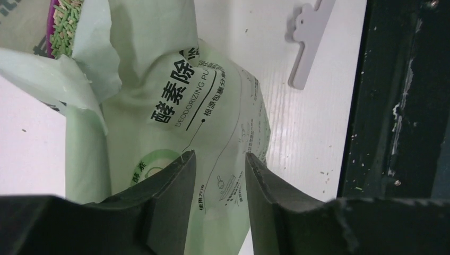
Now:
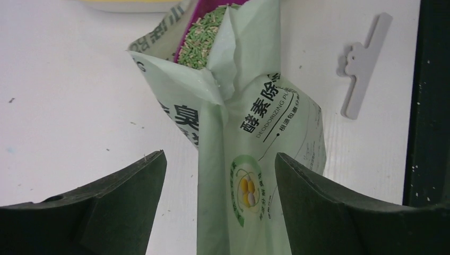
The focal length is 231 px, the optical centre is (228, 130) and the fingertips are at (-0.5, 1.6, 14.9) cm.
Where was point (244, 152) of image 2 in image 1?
[159, 146]
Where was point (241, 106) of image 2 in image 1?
[148, 93]
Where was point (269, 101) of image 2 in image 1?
[183, 85]
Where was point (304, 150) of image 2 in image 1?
[238, 133]
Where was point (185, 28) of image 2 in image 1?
out of view
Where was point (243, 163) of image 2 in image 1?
[158, 159]
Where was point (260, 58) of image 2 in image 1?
[161, 32]
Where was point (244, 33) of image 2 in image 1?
out of view
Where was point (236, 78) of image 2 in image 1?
[127, 63]
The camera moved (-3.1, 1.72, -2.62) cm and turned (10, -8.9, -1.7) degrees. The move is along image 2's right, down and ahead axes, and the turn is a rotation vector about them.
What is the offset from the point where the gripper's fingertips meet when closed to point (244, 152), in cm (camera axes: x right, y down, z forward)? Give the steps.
Same point in image 1: (159, 146)
Lens distortion: small
Without the rotation = (159, 146) rotated by (-10, 8.9, 1.7) degrees = (194, 185)
Disparity in x = 194 − 244 = -50 px
Pixels from centre = 194 − 228 = -34 px
Depth = (focal length × move right − pixels from centre × move ahead) / disparity = (231 × (-3.1) − (-34) × (-2.62)) / (-50) = (-716.1 − 89.08) / (-50) = -805.18 / (-50) = 16.1 cm
Right of the camera = (x − centre x) × depth / focal length = (244 − 228) × 16.1 / 231 = 1.1 cm
Down from the camera = (y − centre y) × depth / focal length = (152 − 130) × 16.1 / 231 = 1.5 cm
Offset = (right, down, depth) − fingertips = (1.1, 1.5, 16.1) − (-0.5, 1.6, 14.9) = (1.6, -0.1, 1.2) cm
Between the fingers? maybe
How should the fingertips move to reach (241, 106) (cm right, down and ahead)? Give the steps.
Same point in image 1: (148, 93)
Lens distortion: small
Without the rotation = (148, 93) rotated by (-10, 8.9, 1.7) degrees = (188, 133)
Disparity in x = 188 − 241 = -53 px
Pixels from centre = 188 − 228 = -40 px
Depth = (focal length × move right − pixels from centre × move ahead) / disparity = (231 × (-3.1) − (-40) × (-2.62)) / (-53) = (-716.1 − 104.8) / (-53) = -820.9 / (-53) = 15.5 cm
Right of the camera = (x − centre x) × depth / focal length = (241 − 228) × 15.5 / 231 = 0.9 cm
Down from the camera = (y − centre y) × depth / focal length = (106 − 130) × 15.5 / 231 = -1.6 cm
Offset = (right, down, depth) − fingertips = (0.9, -1.6, 15.5) − (-0.5, 1.6, 14.9) = (1.4, -3.2, 0.6) cm
Between the fingers? no
